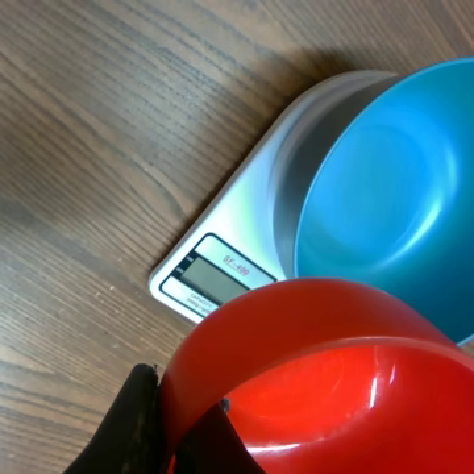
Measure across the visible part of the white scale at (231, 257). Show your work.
Real size ≈ 20.6 cm
Edges: (187, 316), (387, 72)
Size in the image = √((387 - 187)² + (316 - 72)²) = 315 px
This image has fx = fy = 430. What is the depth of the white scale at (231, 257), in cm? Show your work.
Distance from the camera = focal length · real size / size in the image = 430 · 20.6 / 315 = 28.1 cm
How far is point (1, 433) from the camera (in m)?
0.33
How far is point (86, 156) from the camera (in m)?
0.27
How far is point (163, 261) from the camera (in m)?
0.29
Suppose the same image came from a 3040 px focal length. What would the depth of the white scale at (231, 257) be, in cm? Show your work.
Distance from the camera = focal length · real size / size in the image = 3040 · 20.6 / 315 = 198.8 cm
